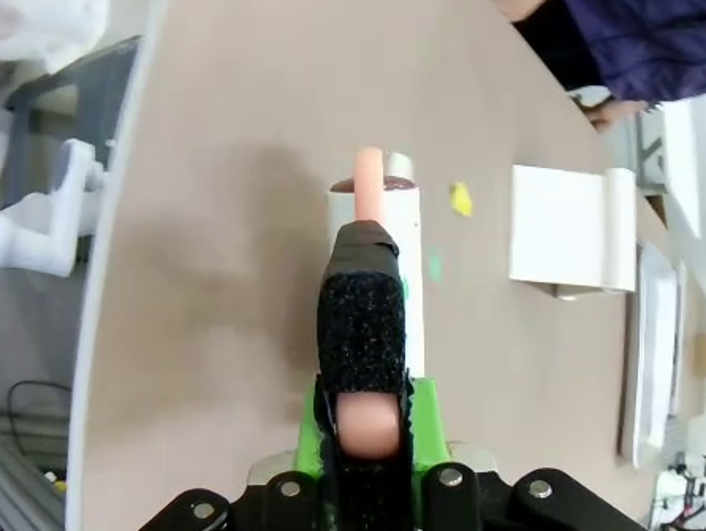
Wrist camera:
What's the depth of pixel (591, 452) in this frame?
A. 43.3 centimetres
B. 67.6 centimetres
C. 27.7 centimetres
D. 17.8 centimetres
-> B
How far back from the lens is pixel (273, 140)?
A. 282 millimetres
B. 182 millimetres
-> A
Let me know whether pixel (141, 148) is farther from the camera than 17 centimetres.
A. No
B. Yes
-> B
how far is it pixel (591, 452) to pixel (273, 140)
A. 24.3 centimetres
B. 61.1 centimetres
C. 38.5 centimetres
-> B
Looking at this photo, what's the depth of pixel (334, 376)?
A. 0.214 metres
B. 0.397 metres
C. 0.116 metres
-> C
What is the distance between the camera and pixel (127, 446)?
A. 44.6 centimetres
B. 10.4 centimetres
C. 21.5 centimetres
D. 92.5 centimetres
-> C
